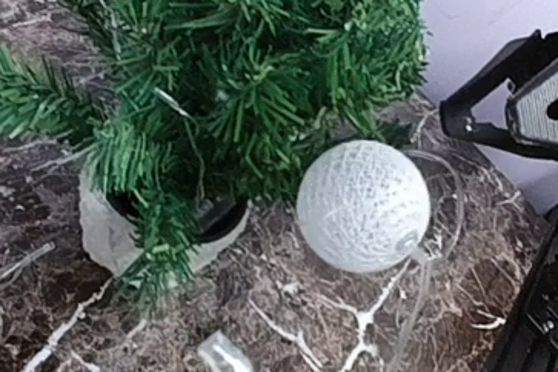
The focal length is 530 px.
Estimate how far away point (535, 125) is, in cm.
18.9
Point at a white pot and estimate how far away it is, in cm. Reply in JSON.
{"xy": [108, 232], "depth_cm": 28.2}
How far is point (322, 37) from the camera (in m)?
0.172
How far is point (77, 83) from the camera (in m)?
0.415
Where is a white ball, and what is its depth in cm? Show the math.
Location: (363, 199)
Edges: (297, 205), (429, 205)
Span in pixels = 429 - 297 = 132 px
Physical span ≈ 5.0 cm
Depth = focal length * physical span / span in pixels = 530 * 5.0 / 132 = 20.1 cm
